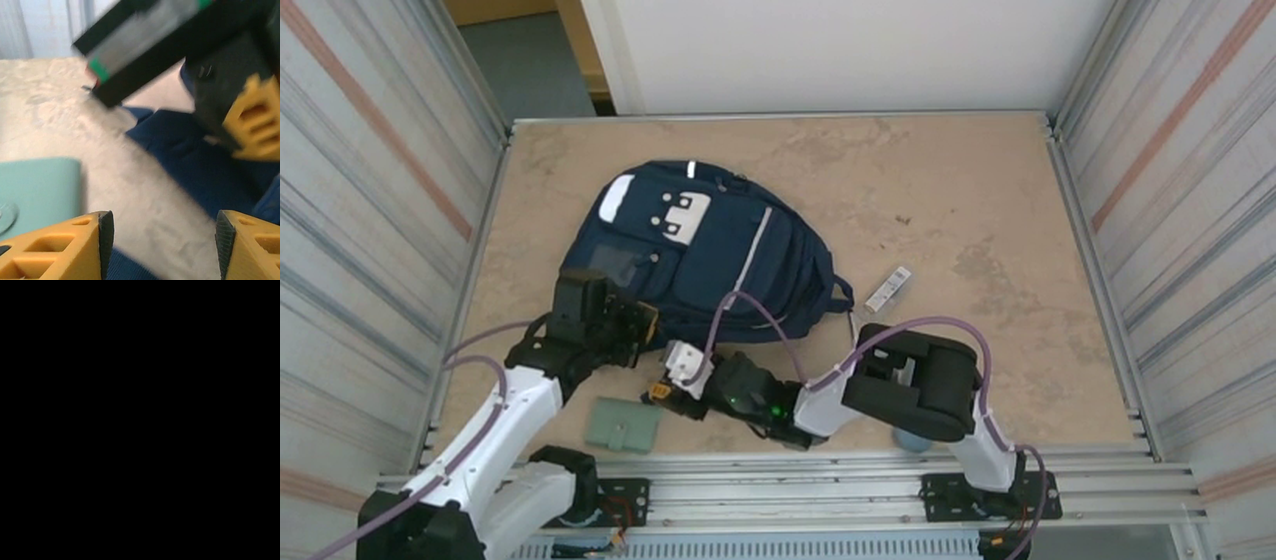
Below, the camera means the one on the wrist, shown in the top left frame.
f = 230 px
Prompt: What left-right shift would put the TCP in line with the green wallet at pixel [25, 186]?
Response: 97mm left.

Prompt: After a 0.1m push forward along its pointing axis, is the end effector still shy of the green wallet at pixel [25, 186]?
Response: no

